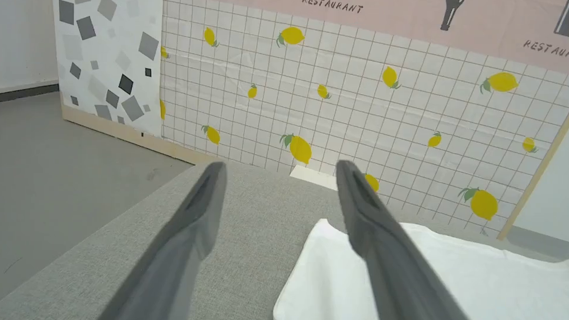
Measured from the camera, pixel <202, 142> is 1119 mm away.
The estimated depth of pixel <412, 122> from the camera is 876 mm.
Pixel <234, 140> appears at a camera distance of 1074 mm.
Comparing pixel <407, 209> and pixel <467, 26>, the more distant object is pixel <407, 209>.
